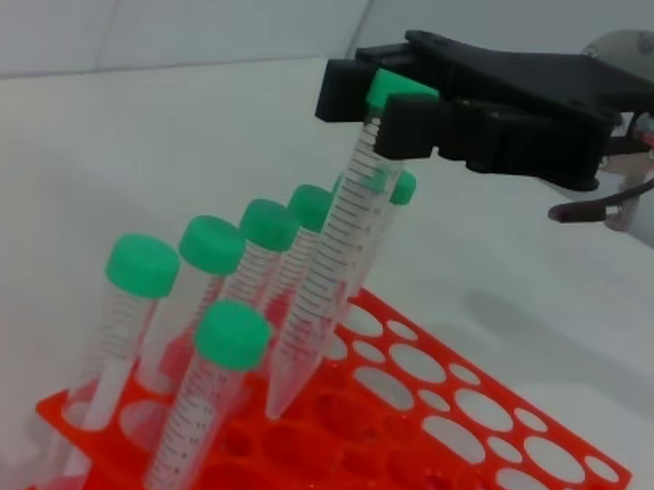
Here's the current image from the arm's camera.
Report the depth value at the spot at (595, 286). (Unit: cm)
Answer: Depth: 79.3 centimetres.
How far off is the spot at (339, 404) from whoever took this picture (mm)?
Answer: Maybe 401 millimetres.
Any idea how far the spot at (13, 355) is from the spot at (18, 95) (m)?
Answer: It's about 0.272 metres.
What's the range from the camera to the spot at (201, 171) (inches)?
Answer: About 26.1 inches from the camera.
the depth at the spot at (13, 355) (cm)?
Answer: The spot at (13, 355) sits about 42.3 centimetres away.
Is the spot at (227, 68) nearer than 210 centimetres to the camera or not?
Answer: Yes.
